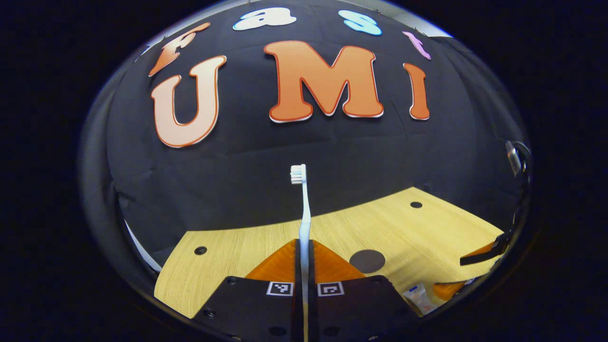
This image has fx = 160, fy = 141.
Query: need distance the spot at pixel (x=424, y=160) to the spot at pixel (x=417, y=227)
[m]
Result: about 0.512 meters
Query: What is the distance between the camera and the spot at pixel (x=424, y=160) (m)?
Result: about 0.669 meters
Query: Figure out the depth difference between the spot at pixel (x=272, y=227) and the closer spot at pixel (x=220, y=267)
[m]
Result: about 0.221 meters
